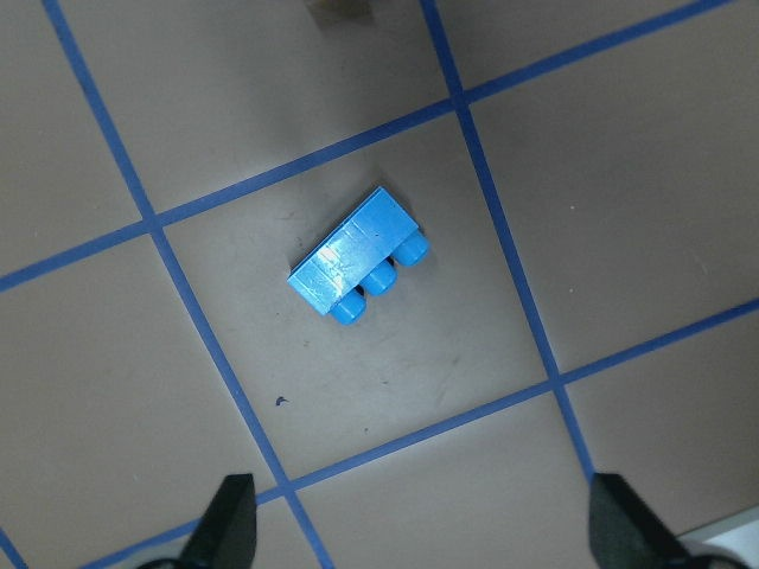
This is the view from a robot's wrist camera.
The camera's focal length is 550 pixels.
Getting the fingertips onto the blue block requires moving 1 in to the left, 3 in up and 9 in forward.
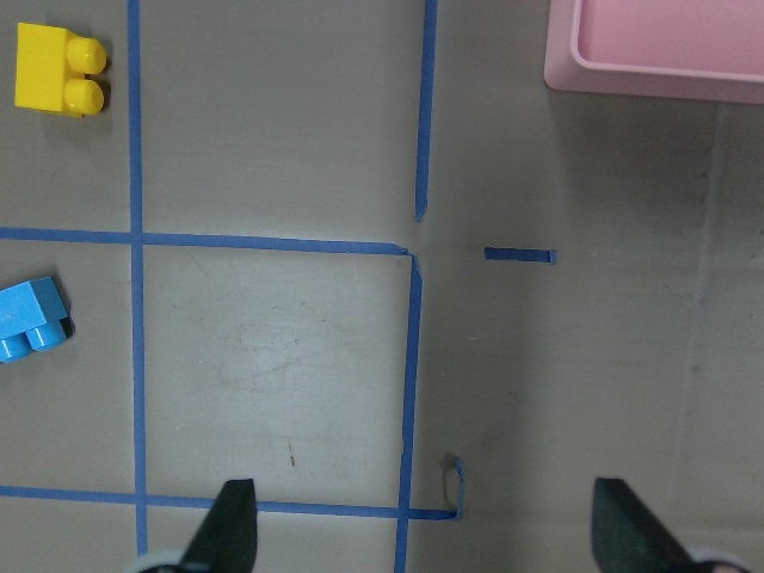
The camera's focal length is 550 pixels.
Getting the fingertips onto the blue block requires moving 12 in to the left, 0 in up and 12 in forward.
